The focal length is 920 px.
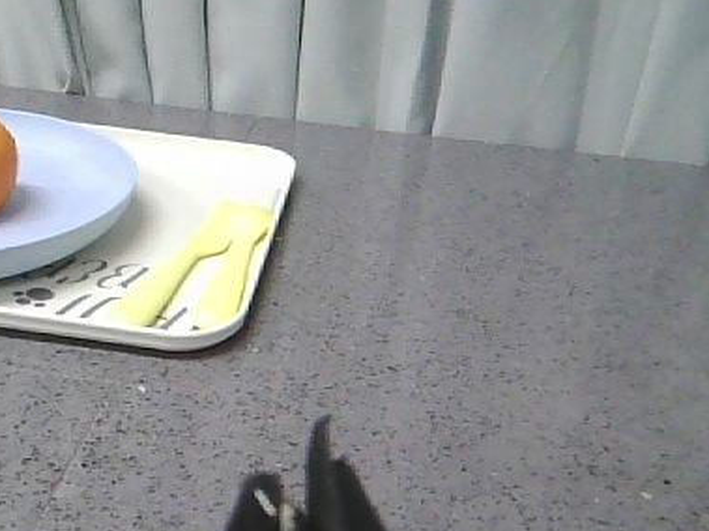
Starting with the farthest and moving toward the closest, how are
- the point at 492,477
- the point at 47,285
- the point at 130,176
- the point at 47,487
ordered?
the point at 130,176 → the point at 47,285 → the point at 492,477 → the point at 47,487

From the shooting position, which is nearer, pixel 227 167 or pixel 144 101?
pixel 227 167

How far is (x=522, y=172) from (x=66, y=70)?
0.376 metres

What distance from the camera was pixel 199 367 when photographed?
415 millimetres

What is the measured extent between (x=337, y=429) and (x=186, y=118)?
1.350ft

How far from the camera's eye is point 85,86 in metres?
0.766

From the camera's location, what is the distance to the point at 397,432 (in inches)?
15.40

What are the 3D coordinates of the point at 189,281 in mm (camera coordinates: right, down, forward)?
(-87, 8, 482)

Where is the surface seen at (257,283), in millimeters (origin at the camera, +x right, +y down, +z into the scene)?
(-51, 9, 480)

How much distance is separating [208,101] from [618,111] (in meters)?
0.326

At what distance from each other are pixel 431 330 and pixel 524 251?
125 millimetres

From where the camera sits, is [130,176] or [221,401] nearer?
[221,401]

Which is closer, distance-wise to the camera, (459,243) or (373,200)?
(459,243)

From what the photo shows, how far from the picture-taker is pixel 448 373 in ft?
1.438

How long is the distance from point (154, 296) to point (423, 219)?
20.8 centimetres

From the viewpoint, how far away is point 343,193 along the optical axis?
0.623 meters

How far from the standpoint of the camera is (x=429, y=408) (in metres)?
0.410

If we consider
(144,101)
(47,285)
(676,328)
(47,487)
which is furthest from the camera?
(144,101)

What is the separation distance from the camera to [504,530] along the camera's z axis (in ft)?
1.137

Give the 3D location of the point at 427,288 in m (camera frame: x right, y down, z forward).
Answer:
(0.040, 0.013, 0.512)

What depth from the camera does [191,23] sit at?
28.73 inches

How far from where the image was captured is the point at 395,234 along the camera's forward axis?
1.883 feet

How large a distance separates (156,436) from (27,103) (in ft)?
1.489
